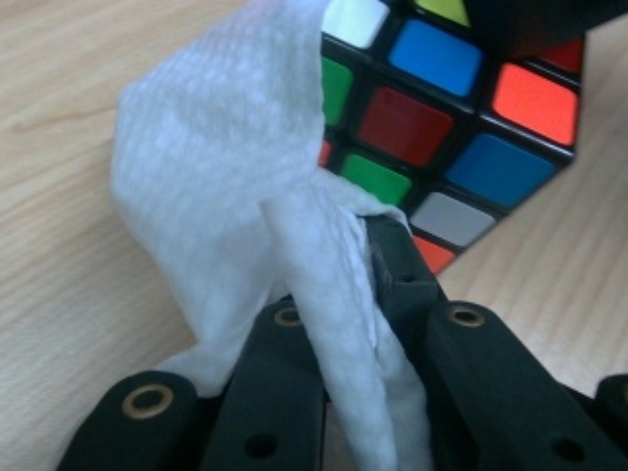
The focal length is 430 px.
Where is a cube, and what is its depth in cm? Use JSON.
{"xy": [446, 126], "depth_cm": 7.6}
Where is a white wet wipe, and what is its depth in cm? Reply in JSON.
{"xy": [222, 167], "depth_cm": 8.1}
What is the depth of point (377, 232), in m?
0.086
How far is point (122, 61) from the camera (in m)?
0.133
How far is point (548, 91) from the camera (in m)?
0.075
